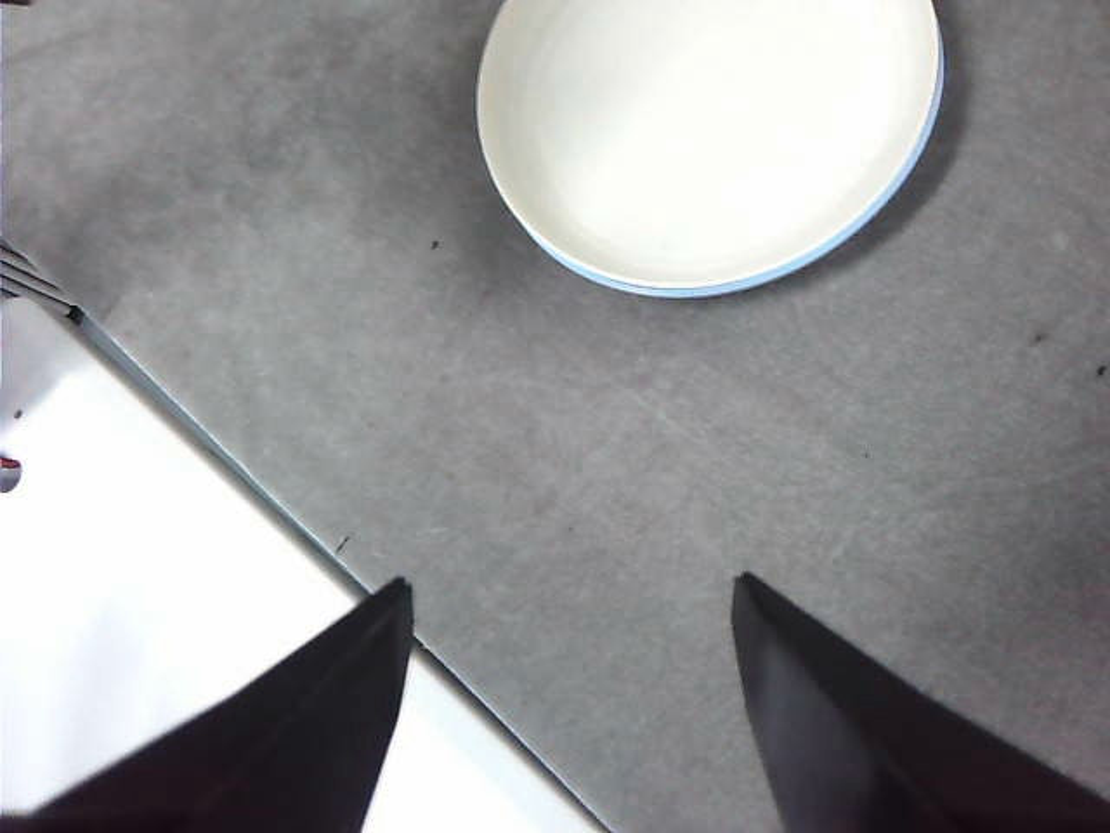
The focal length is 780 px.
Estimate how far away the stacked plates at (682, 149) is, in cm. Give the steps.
Real size ~ 19.5 cm
Edge pixels: (483, 149), (923, 149)
Size in pixels = 923 - 483 = 440 px
Distance = focal length * real size / size in pixels = 780 * 19.5 / 440 = 34.6 cm
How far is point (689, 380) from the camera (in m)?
0.345
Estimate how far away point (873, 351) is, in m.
0.322
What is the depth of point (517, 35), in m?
0.406
